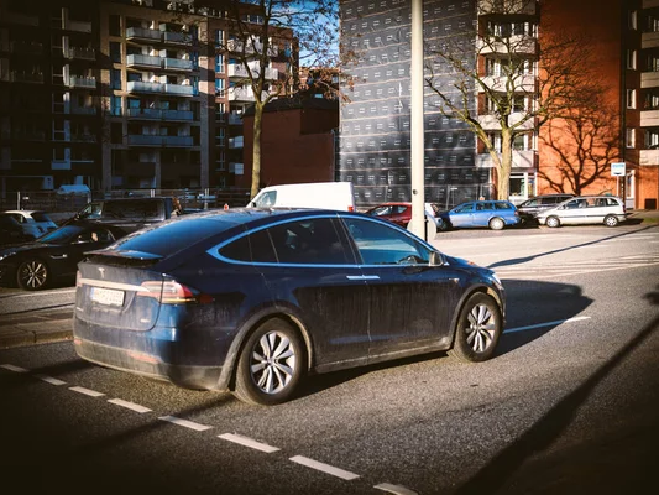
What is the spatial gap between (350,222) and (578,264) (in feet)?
43.6

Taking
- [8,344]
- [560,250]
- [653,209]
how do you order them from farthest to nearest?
1. [653,209]
2. [560,250]
3. [8,344]

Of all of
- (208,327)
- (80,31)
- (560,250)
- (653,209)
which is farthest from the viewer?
(80,31)

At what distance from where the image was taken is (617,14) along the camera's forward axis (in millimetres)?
59043

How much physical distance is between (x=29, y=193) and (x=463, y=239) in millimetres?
23888

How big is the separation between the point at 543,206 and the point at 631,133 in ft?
66.8

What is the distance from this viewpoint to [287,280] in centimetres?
652

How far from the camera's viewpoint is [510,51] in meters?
46.6

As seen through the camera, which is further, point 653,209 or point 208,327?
point 653,209

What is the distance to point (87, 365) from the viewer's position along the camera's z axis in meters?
8.12

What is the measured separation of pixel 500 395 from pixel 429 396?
1.97ft

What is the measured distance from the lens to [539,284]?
15.1 meters

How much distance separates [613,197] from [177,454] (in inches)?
1544

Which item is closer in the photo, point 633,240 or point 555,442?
point 555,442

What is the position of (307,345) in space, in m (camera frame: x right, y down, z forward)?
(-0.18, 0.82, 6.68)

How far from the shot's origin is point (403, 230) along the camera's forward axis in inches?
307

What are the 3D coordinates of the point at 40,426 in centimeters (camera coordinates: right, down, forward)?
(-212, 131, 589)

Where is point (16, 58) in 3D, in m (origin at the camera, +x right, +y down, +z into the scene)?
(-28.77, -17.34, 74.03)

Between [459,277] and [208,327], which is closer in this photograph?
[208,327]

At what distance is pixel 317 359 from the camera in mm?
6739

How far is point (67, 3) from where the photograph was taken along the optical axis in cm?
7795

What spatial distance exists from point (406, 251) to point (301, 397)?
1.80 m

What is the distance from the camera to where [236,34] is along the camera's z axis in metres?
31.4
